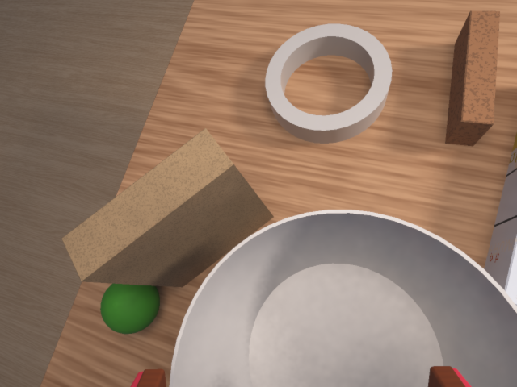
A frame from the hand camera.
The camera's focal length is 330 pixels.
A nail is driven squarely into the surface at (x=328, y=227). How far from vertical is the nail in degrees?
80°
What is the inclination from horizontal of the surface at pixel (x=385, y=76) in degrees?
0°
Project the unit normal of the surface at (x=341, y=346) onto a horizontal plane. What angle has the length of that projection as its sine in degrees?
0°
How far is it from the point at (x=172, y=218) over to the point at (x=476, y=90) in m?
0.221 meters
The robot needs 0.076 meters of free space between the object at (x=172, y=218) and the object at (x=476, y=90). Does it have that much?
yes
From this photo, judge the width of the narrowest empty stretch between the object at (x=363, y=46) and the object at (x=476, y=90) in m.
0.048 meters
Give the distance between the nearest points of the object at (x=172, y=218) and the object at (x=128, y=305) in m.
0.012 meters
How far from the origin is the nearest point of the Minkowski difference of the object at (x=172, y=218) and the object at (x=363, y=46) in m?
0.061 meters
